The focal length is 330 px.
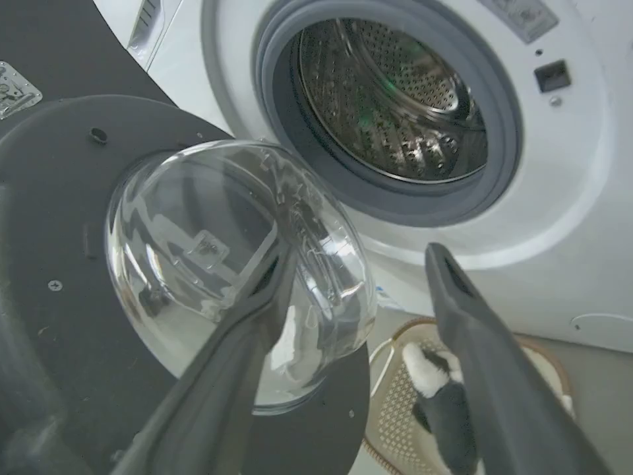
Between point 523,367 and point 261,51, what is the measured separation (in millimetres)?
412

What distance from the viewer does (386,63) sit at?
0.637m

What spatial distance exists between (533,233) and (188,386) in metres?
0.407

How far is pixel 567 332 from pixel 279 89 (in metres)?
0.558

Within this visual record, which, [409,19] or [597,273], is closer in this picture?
[409,19]

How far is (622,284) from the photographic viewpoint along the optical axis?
0.320 metres

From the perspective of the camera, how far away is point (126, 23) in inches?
18.62

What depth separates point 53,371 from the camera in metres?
0.189

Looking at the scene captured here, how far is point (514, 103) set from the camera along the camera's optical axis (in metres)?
0.260

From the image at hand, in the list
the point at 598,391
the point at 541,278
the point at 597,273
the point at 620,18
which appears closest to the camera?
the point at 620,18

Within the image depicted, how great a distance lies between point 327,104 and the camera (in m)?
0.543

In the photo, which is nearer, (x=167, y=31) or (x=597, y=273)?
(x=597, y=273)

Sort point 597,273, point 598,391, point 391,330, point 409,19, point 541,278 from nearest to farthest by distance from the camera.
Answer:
point 409,19 < point 597,273 < point 541,278 < point 598,391 < point 391,330

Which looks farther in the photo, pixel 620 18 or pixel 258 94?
pixel 258 94

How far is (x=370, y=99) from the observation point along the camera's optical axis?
632mm

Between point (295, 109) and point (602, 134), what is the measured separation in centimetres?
38.1

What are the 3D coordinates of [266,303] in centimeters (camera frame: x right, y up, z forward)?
(-1.3, -1.8, 9.0)

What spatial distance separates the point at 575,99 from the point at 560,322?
36.3 centimetres

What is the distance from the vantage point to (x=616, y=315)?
1.196 feet

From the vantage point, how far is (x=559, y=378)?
36.8 centimetres

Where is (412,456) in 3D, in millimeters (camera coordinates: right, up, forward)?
(166, -382, 544)

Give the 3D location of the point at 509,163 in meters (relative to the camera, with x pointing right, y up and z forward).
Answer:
(0.195, 0.075, 0.306)

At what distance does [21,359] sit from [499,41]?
37.0 cm
